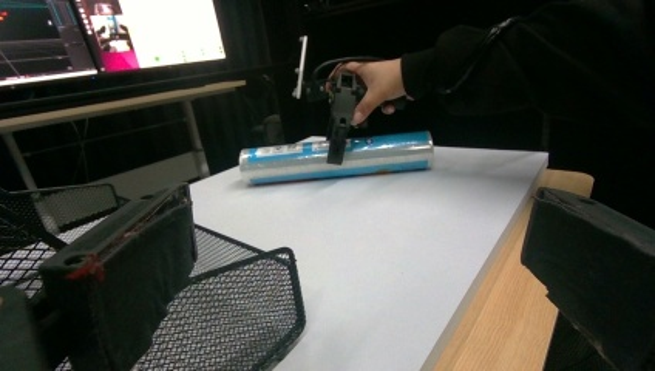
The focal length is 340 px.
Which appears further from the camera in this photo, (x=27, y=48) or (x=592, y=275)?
(x=27, y=48)

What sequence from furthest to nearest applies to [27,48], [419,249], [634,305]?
[27,48], [419,249], [634,305]

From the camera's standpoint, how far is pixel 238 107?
7.609 ft

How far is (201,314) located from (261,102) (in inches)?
90.77

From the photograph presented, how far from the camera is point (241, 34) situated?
2175 millimetres

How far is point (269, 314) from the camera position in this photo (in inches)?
8.30

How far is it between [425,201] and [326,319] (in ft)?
0.732

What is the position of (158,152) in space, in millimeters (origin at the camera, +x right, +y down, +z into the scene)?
(-1034, -201, 2057)

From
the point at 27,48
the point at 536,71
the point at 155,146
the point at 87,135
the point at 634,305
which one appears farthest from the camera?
the point at 155,146

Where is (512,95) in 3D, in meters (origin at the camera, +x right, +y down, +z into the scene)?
(0.222, -0.107, 0.397)

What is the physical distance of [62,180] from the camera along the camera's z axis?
1.765 metres

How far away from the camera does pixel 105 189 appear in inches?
15.13

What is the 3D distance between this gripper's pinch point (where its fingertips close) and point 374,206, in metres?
0.315

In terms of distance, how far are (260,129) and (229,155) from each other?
284 millimetres

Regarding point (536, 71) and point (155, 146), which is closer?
point (536, 71)

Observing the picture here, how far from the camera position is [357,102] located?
1.626ft

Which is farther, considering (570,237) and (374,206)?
(374,206)

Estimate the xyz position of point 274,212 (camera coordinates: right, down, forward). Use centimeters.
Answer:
(-6.8, 3.7, 44.3)

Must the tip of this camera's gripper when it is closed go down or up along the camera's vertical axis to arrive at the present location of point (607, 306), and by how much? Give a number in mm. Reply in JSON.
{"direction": "down", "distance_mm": 18}

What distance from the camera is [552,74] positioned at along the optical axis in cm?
36.7

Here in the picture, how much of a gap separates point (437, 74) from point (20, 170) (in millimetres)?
1924

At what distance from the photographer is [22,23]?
4.923ft

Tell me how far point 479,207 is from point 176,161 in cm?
200.2

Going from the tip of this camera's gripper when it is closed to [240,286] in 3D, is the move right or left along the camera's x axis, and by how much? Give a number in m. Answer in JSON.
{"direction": "left", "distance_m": 0.059}

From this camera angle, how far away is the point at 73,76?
5.278 feet

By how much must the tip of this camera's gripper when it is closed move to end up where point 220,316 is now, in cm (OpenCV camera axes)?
(-6.8, 6.5, 6.8)

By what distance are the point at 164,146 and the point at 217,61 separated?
0.617m
